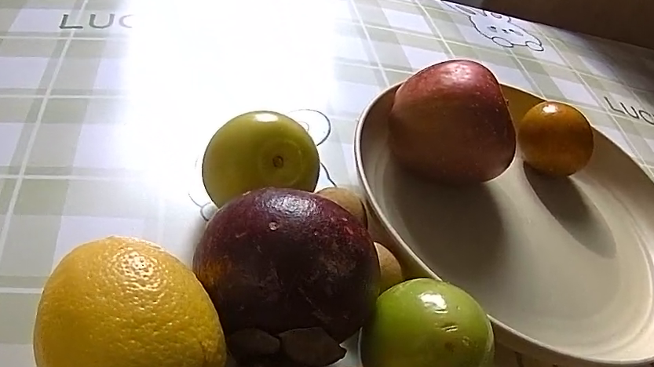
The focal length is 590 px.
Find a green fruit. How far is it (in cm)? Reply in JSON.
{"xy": [256, 150], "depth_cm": 21.6}
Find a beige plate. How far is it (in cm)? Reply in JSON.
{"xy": [583, 267], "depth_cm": 28.7}
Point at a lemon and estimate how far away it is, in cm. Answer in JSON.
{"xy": [129, 337], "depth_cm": 14.1}
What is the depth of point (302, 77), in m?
0.333
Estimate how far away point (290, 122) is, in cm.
22.5
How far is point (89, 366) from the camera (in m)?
0.138
